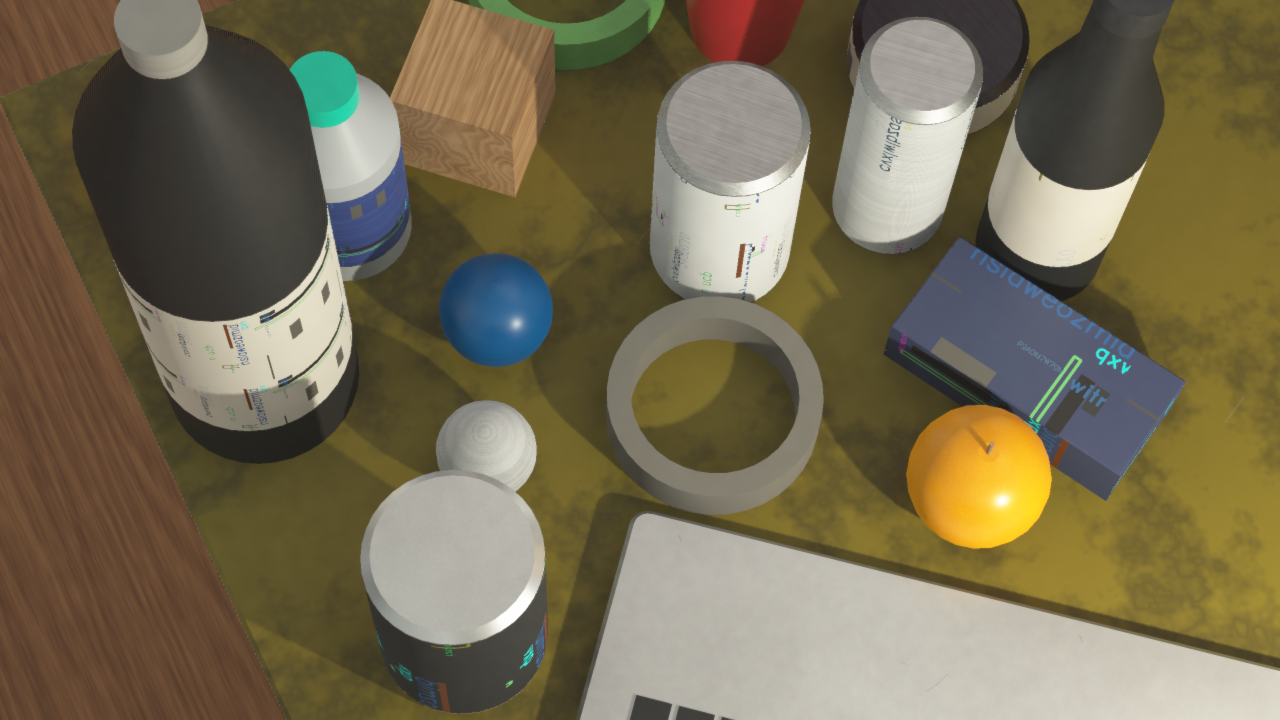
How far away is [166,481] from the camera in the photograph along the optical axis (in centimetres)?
189.4

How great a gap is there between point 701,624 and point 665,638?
1.7 cm

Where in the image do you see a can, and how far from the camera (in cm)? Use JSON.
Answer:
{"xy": [905, 133], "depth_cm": 105.7}

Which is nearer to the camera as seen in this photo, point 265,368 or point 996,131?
point 265,368

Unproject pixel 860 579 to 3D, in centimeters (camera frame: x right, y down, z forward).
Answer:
(9.7, 9.7, 109.0)

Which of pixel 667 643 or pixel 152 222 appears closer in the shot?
pixel 152 222

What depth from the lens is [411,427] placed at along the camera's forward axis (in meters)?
1.13

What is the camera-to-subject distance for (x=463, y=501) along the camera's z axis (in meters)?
1.00

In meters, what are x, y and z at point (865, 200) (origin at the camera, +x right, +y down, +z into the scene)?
(0.103, -0.073, 1.124)

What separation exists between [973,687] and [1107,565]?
0.09 meters

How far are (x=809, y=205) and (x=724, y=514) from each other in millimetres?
163

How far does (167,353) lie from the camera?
102.4cm

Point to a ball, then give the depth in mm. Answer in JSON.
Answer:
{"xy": [495, 310], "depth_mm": 1097}

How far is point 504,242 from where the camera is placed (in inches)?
45.89

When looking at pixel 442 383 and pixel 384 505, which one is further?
pixel 442 383

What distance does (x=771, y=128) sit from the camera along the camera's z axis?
105.4cm

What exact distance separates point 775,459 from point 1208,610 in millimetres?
205

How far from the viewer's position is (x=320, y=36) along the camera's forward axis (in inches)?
47.57

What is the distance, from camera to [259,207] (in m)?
0.91
